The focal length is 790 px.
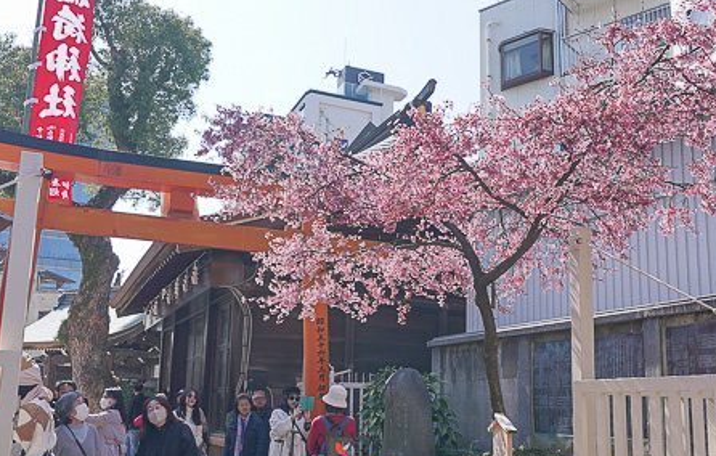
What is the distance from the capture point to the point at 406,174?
7566 mm

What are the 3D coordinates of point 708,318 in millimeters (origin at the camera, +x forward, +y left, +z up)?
(8384, -3740, -980)

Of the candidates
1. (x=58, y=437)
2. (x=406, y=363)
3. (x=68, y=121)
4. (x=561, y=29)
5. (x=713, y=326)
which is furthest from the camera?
(x=561, y=29)

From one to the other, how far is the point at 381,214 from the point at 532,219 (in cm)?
153

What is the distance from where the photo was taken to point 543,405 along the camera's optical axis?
10.8m

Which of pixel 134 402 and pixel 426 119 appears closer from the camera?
pixel 426 119

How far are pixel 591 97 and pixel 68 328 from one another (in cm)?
1447

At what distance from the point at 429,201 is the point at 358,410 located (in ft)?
24.8

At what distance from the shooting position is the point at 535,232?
7012 mm

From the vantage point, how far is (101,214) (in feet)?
39.8

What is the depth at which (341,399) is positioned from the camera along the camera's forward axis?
7.95 meters

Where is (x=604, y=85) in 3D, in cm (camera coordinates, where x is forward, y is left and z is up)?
(720, -223, 127)

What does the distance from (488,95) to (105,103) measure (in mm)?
14374

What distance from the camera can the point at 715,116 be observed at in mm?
7021

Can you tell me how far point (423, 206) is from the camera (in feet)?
24.7

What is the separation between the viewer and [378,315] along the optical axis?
1586 cm

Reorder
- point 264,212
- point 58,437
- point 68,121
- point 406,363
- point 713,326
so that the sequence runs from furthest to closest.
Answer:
1. point 406,363
2. point 68,121
3. point 264,212
4. point 713,326
5. point 58,437

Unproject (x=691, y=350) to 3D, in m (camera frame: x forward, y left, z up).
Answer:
(8.51, -3.61, -1.35)

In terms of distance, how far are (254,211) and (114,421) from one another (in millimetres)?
3086

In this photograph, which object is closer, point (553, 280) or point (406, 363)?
point (553, 280)

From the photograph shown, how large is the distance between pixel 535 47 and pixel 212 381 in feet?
45.4

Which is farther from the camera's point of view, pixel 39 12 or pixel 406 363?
pixel 406 363

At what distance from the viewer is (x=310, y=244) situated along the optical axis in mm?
8364
